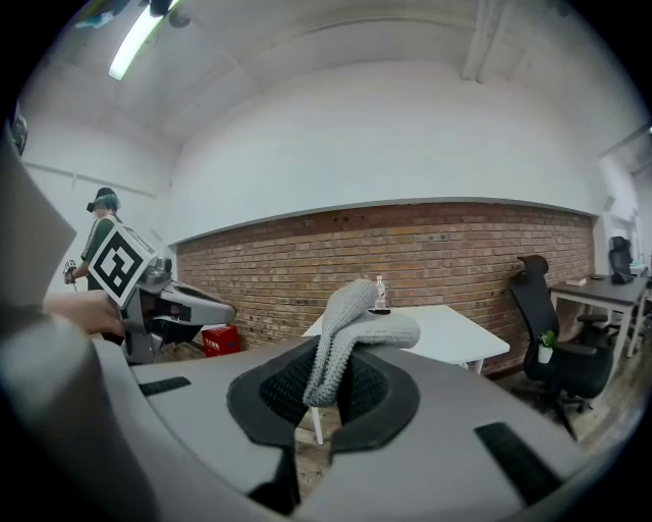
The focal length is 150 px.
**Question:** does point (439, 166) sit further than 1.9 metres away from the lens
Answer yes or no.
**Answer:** no

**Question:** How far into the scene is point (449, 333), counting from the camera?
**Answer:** ~50.0 centimetres

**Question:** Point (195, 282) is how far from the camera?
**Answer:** ~154.9 centimetres

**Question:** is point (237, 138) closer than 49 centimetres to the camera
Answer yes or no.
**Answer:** no

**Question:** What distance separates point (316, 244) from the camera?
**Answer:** ~111.4 centimetres

